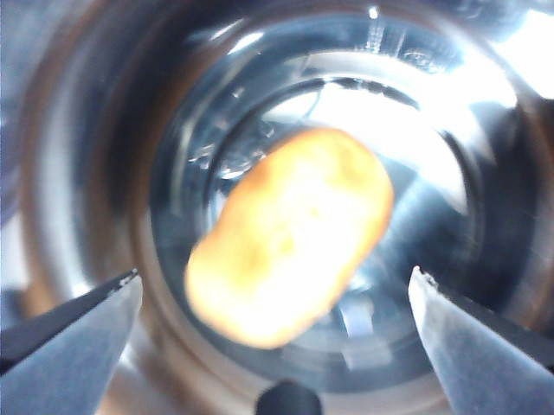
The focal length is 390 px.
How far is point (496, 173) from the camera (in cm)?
16.9
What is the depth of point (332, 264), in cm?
13.0
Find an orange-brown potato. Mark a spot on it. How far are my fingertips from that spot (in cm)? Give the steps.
Where the fingertips would meet: at (287, 299), depth: about 12.3 cm
Orange-brown potato: at (290, 234), depth: about 12.8 cm
Ahead = object depth - fingertip depth = 12.8 - 12.3 = 0.5 cm
Right of the fingertips: about 0.1 cm
Down from the fingertips: about -2.0 cm
Total distance = sqrt(ahead^2 + right^2 + down^2) = sqrt(0.5^2 + 0.1^2 + (-2.0)^2) = 2.1 cm
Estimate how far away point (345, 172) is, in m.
0.133
